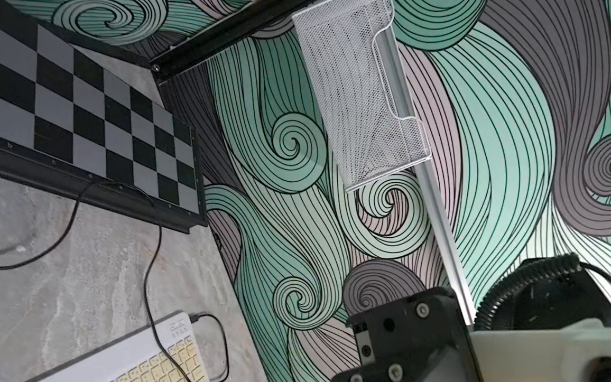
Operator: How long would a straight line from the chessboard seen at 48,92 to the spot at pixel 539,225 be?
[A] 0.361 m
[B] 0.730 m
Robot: B
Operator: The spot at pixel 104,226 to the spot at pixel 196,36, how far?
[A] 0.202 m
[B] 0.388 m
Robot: B
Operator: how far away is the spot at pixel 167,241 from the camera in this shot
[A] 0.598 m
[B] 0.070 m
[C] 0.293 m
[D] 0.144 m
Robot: A
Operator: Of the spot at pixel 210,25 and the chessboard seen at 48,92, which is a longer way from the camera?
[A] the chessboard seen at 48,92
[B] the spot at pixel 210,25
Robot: B
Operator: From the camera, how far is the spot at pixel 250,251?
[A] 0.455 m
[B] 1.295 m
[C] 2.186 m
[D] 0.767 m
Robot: D
